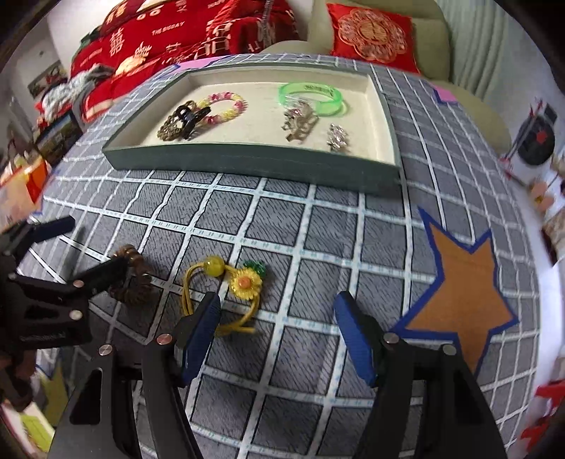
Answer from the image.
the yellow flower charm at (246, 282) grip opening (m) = 0.019
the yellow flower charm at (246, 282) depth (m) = 0.122
